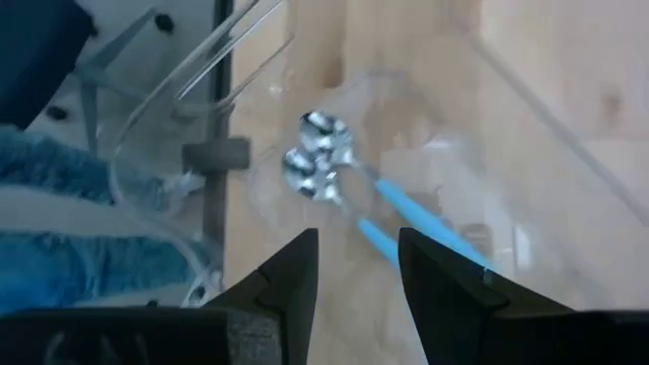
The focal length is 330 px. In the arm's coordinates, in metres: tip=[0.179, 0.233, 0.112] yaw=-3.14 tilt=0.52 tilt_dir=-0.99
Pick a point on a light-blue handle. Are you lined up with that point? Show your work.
Light-blue handle: at (420, 217)
Spot straight below the gripper: (394, 224)
Gap right in the image ≈ 0.018 m
Gap up in the image ≈ 0.005 m
Image right, in the arm's axes = (cos(yaw), sin(yaw)) = (cos(-3.14), sin(-3.14)) = (-1.000, -0.002)
Image up, in the arm's axes = (-sin(yaw), cos(yaw)) = (0.002, -1.000)
Move = gap right × image right + gap up × image up = 0.018 × (-1.000, -0.002) + 0.005 × (0.002, -1.000) = (-0.018, -0.005) m
Target = tip + move = (0.179, 0.233) + (-0.018, -0.005) = (0.161, 0.228) m
Length of the move = √((-0.018)² + (-0.005)²) = 0.019 m
Lined up (within 0.02 m)? 0.019 < 0.02, so yes
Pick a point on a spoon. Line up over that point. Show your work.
Spoon: at (311, 181)
Spot straight below the gripper: (394, 224)
Gap right in the image ≈ -0.057 m
Gap up in the image ≈ 0.030 m
Image right, in the arm's axes = (cos(yaw), sin(yaw)) = (cos(-3.14), sin(-3.14)) = (-1.000, -0.002)
Image up, in the arm's axes = (-sin(yaw), cos(yaw)) = (0.002, -1.000)
Move = gap right × image right + gap up × image up = -0.057 × (-1.000, -0.002) + 0.030 × (0.002, -1.000) = (0.057, -0.030) m
Target = tip + move = (0.179, 0.233) + (0.057, -0.030) = (0.236, 0.203) m
Length of the move = √(0.057² + (-0.030)²) = 0.064 m
Lined up before the move (within 0.02 m)? 0.064 ≥ 0.02, so no
